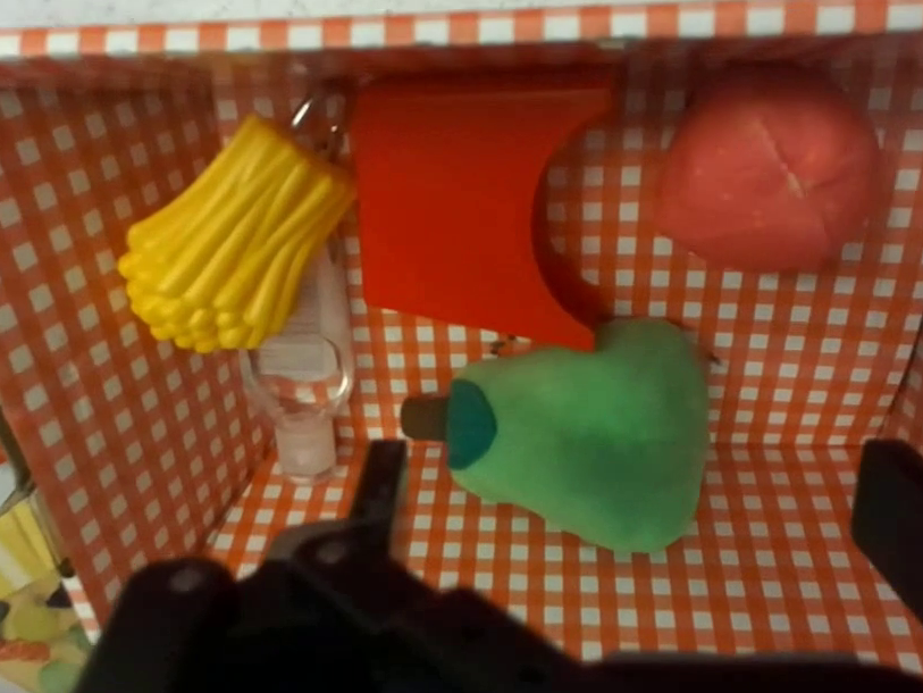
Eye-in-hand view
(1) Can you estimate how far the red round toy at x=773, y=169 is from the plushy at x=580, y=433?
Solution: approximately 8.3 centimetres
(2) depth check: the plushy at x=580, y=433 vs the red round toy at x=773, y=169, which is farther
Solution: the plushy
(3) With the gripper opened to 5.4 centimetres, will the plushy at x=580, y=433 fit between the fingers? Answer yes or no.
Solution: no
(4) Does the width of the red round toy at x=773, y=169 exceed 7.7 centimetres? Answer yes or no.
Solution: no
